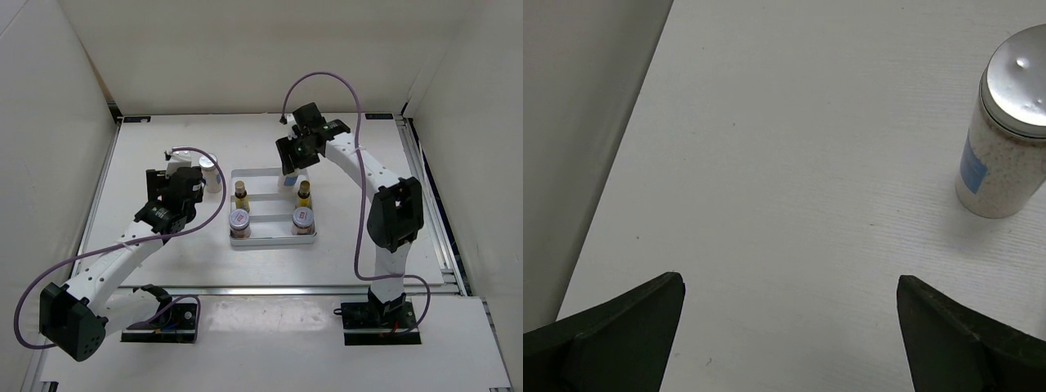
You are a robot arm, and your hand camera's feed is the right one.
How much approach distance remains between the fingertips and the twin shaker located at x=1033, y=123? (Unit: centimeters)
7.6
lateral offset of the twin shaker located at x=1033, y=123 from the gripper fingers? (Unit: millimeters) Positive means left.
-115
